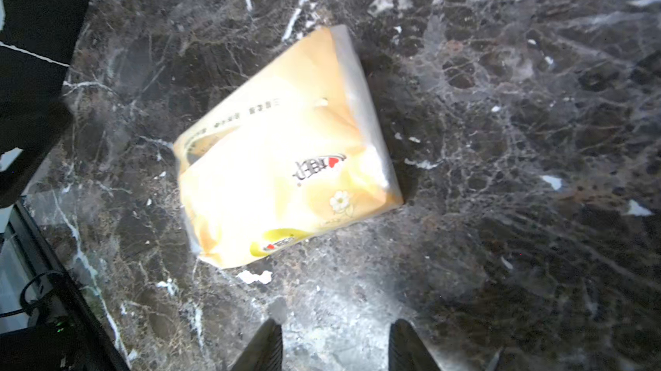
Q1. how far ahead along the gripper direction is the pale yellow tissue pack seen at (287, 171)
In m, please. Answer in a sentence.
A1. Only counting the approach direction, the pale yellow tissue pack seen at (287, 171) is forward of the fingertip plane by 0.048 m.

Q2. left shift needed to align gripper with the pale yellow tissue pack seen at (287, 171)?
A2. Yes.

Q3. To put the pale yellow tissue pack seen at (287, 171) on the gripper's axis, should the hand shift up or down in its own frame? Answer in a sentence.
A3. For pointing at the pale yellow tissue pack seen at (287, 171), the required vertical shift in the gripper's frame is up.

